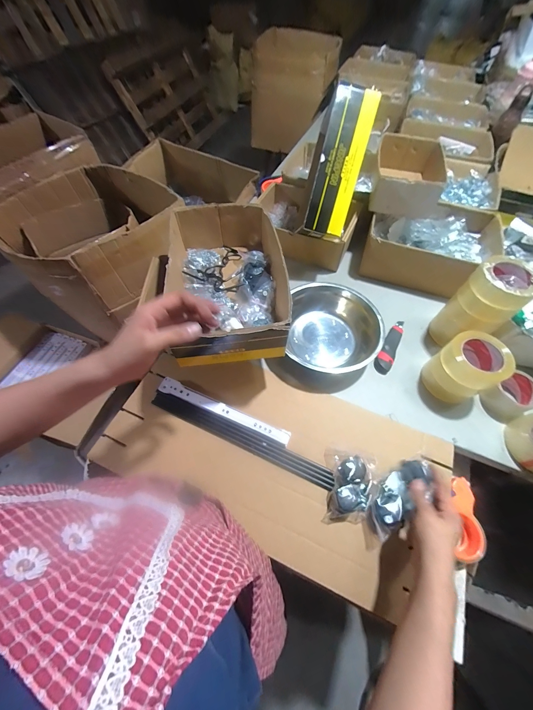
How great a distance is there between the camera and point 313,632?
1083 millimetres

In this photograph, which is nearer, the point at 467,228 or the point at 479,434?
the point at 479,434

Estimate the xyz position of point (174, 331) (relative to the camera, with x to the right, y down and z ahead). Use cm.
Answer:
(-11.2, -2.8, 31.9)

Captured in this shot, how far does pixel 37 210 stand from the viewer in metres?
0.800

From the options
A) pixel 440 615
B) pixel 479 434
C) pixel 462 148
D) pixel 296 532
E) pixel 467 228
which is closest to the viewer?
pixel 440 615

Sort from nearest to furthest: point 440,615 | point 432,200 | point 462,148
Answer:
point 440,615 < point 432,200 < point 462,148

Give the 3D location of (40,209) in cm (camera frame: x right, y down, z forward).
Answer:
(-69.6, -44.9, 81.0)

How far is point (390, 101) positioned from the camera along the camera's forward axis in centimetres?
118.3

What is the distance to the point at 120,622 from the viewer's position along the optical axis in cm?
17.0

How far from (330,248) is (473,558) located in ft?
2.449

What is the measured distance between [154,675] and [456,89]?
6.611 ft

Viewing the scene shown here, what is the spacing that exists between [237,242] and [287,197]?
31.8 centimetres

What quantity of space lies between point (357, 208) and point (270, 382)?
0.568m

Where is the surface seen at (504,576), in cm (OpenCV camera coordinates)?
(62.7, 58.3, 69.2)

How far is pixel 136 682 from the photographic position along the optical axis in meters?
0.148

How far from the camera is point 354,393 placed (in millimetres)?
596

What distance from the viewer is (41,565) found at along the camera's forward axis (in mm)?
188

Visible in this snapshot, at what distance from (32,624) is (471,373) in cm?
66.9

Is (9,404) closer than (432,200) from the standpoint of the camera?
Yes

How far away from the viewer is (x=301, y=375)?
0.611 m

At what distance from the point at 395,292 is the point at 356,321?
0.720 feet

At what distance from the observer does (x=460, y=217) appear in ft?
2.469

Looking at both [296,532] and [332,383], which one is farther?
[332,383]
